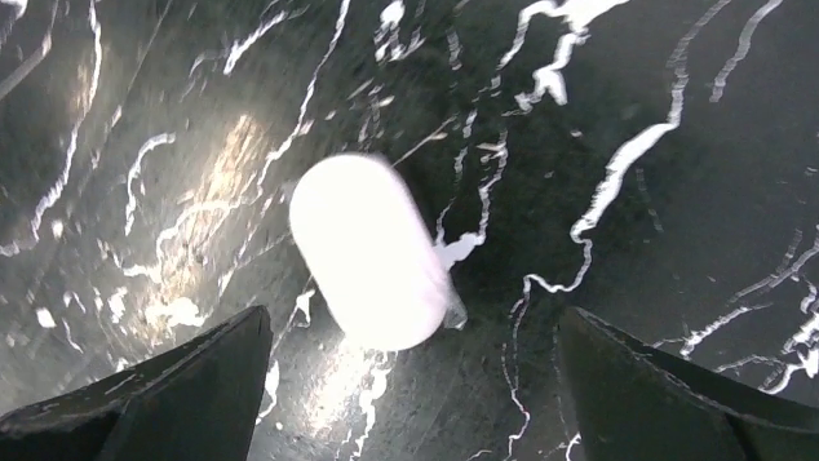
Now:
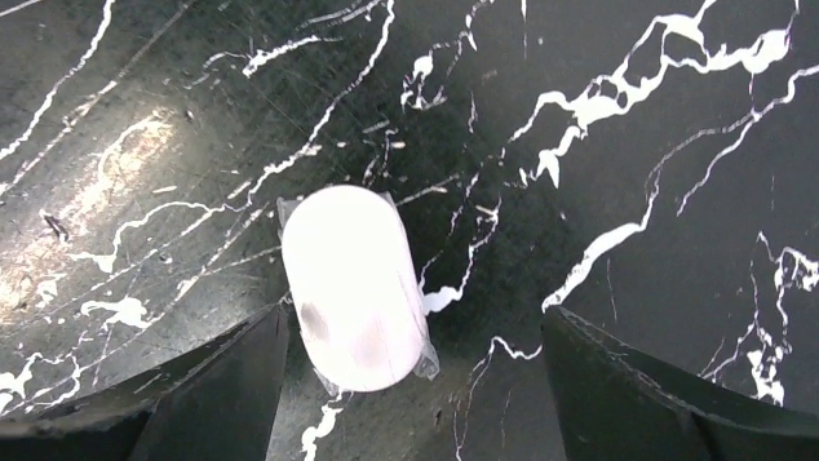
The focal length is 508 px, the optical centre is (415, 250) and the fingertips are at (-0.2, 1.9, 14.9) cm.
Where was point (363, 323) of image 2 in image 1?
[384, 289]
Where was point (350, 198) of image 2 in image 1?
[342, 168]
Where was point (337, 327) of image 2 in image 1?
[359, 298]
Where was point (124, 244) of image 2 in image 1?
[165, 255]
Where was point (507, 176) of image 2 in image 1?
[505, 105]
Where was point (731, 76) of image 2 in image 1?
out of view
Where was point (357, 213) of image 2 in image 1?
[352, 182]
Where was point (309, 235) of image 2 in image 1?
[313, 216]
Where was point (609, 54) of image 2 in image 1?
out of view
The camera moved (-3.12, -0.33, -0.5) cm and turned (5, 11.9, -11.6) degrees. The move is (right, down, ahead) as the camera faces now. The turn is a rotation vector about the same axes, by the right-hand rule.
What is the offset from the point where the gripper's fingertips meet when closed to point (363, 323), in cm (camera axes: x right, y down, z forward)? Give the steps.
In image 1: (384, 289)
Lens distortion: small
With the camera's turn undone = (384, 289) rotated by (-5, -11.9, 11.6) degrees = (263, 318)
Shift in x = 263 - 363 = -100 px
Pixels from centre = 263 - 415 = -152 px
Depth = (focal length × move right - pixels from centre × move ahead) / shift = (508 × (-3.12) - (-152) × (-0.5)) / (-100) = (-1584.96 - 76) / (-100) = -1660.96 / (-100) = 16.6 cm
Right of the camera = (x - centre x) × depth / focal length = (363 - 415) × 16.6 / 508 = -1.7 cm
Down from the camera = (y - centre y) × depth / focal length = (323 - 250) × 16.6 / 508 = 2.4 cm
From the fingertips = (right, down, depth) - fingertips = (-1.7, 2.4, 16.6) - (-0.2, 1.9, 14.9) = (-1.5, 0.5, 1.7) cm
Between the fingers? maybe
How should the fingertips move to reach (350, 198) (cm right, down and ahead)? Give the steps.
In image 1: (342, 168)
Lens distortion: small
With the camera's turn undone = (342, 168) rotated by (-5, -11.9, 11.6) degrees = (246, 185)
Shift in x = 246 - 350 = -104 px
Pixels from centre = 246 - 415 = -169 px
Depth = (focal length × move right - pixels from centre × move ahead) / shift = (508 × (-3.12) - (-169) × (-0.5)) / (-104) = (-1584.96 - 84.5) / (-104) = -1669.46 / (-104) = 16.1 cm
Right of the camera = (x - centre x) × depth / focal length = (350 - 415) × 16.1 / 508 = -2.1 cm
Down from the camera = (y - centre y) × depth / focal length = (198 - 250) × 16.1 / 508 = -1.6 cm
From the fingertips = (right, down, depth) - fingertips = (-2.1, -1.6, 16.1) - (-0.2, 1.9, 14.9) = (-1.9, -3.5, 1.2) cm
Between the fingers? no
